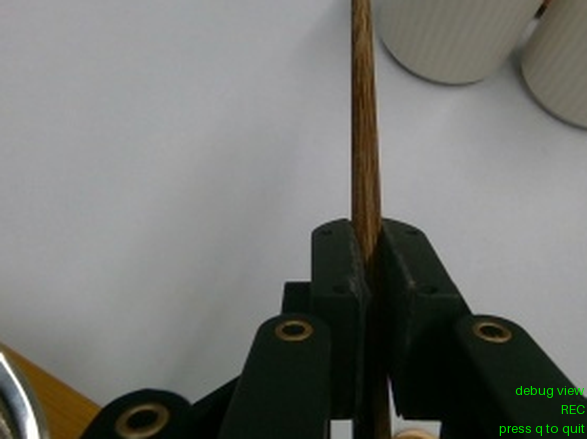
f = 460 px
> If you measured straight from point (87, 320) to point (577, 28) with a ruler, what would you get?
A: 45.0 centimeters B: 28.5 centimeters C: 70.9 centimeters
B
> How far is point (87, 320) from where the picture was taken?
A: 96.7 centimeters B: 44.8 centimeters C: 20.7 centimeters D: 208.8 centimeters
C
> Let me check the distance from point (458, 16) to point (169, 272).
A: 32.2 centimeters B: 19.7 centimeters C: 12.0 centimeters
B
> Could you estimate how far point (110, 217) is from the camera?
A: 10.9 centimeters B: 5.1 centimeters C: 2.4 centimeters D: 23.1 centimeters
D
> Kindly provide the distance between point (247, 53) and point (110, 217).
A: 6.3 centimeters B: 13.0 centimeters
B
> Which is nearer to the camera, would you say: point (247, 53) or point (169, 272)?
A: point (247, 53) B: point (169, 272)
B
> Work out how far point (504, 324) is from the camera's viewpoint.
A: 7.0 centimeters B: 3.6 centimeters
A
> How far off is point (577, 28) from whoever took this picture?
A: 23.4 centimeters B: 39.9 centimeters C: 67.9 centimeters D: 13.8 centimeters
A
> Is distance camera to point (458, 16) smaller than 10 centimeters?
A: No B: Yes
A
